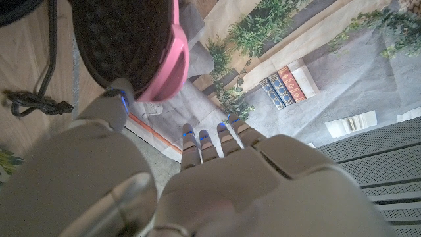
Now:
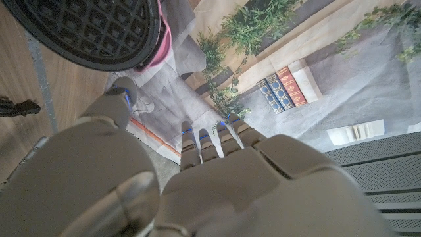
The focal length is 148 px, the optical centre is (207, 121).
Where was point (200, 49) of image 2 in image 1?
[208, 53]
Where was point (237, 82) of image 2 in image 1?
[242, 82]
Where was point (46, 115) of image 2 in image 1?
[71, 116]
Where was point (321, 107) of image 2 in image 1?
[319, 102]
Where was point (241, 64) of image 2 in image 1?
[246, 65]
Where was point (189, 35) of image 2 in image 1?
[198, 41]
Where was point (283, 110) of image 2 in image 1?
[285, 106]
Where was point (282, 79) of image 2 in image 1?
[283, 77]
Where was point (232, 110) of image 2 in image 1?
[237, 108]
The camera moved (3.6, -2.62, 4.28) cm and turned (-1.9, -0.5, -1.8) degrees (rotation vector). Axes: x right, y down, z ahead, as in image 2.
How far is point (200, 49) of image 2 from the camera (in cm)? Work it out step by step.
In image 1: (208, 53)
Lens distortion: small, but non-square pixels can throw off triangulation
Depth by eye ≈ 43.0 cm
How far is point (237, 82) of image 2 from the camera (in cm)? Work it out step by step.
In image 1: (242, 82)
Lens distortion: small
With the camera's turn undone = (242, 82) rotated by (1.9, 0.5, 1.8) degrees = (245, 78)
Parallax in x = 245 - 237 = 8 px, too small to triangulate
Depth by eye ≈ 47.5 cm
